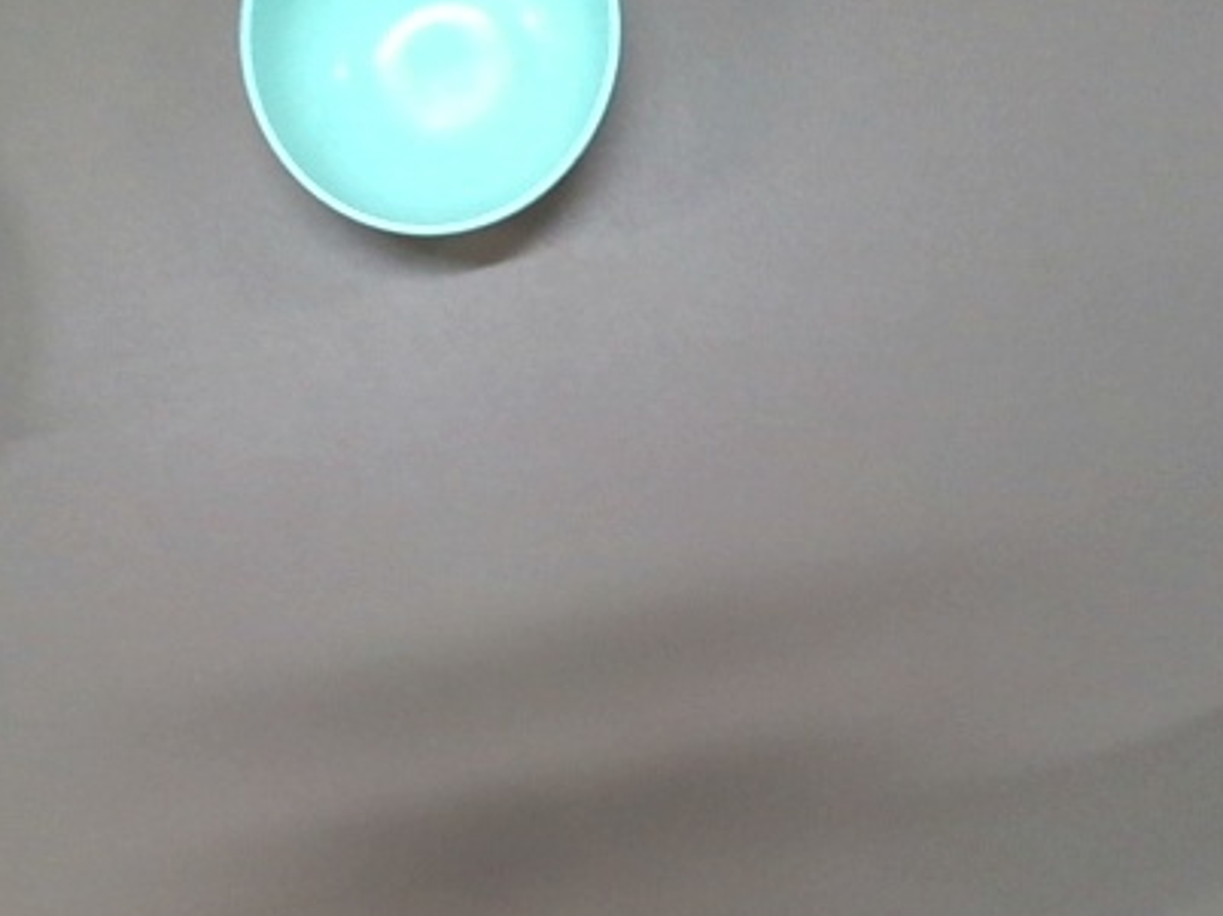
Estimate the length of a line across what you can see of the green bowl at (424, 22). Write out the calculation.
Physical size: about 13.3 cm
Opposite edges: (244, 59), (619, 59)
Size in the image = 619 - 244 = 375 px
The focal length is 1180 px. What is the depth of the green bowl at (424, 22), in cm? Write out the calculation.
Distance = focal length * physical size / size in the image = 1180 * 13.3 / 375 = 41.9 cm
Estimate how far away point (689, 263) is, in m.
0.470
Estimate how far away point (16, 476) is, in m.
0.497
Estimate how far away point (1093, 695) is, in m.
0.496
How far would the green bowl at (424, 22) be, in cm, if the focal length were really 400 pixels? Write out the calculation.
Distance = focal length * physical size / size in the image = 400 * 13.3 / 375 = 14.2 cm
